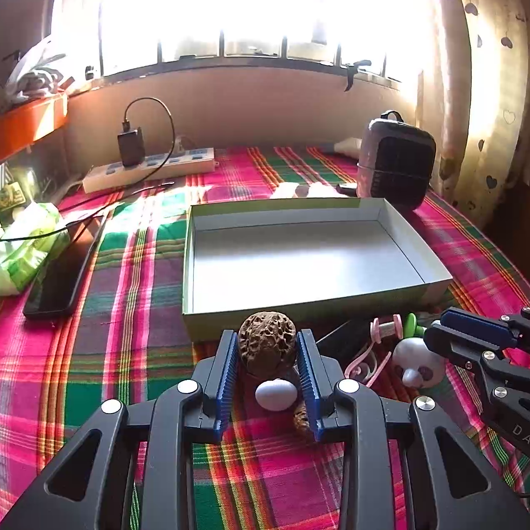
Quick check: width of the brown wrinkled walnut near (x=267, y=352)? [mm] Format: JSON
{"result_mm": 24}
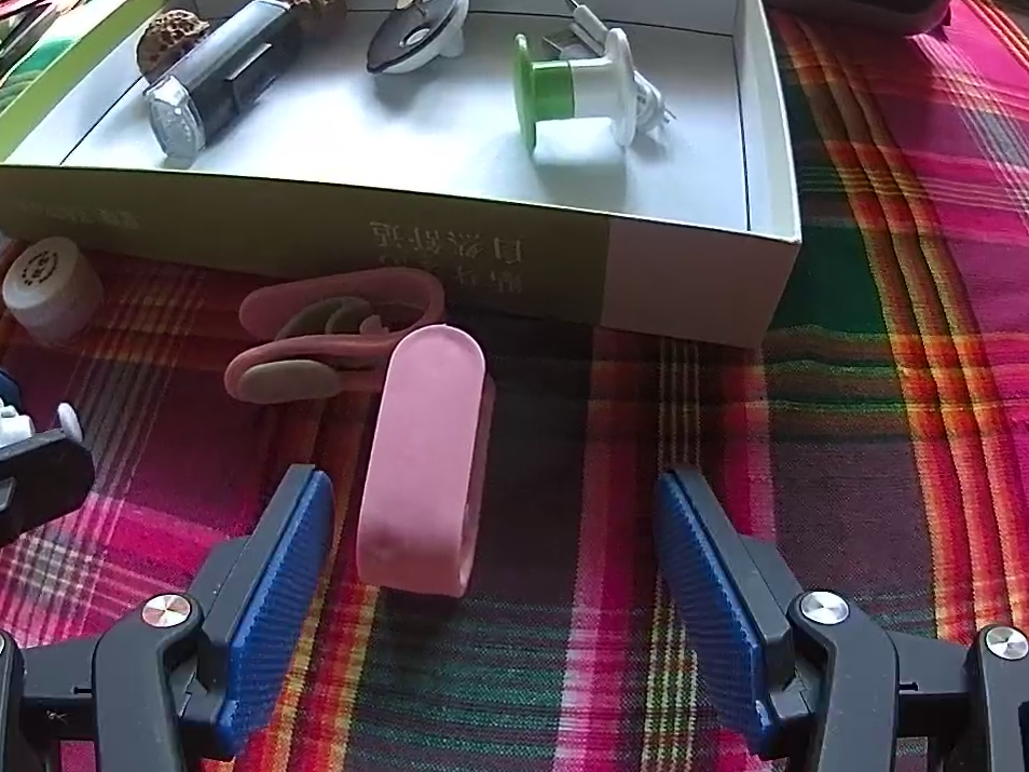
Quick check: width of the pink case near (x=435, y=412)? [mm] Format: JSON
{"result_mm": 19}
